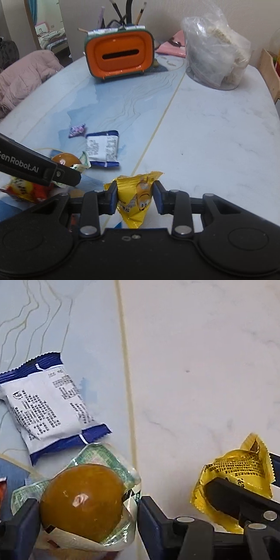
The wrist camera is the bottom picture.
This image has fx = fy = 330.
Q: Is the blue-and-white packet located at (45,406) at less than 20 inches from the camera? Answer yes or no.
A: Yes.
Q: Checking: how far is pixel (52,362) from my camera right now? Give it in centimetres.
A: 25.8 centimetres.
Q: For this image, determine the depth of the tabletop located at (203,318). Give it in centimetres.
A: 36.1 centimetres.
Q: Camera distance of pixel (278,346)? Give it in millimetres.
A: 401 millimetres.
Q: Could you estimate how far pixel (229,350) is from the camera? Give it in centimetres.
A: 35.8 centimetres.
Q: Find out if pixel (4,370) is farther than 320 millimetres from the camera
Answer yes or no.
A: No.
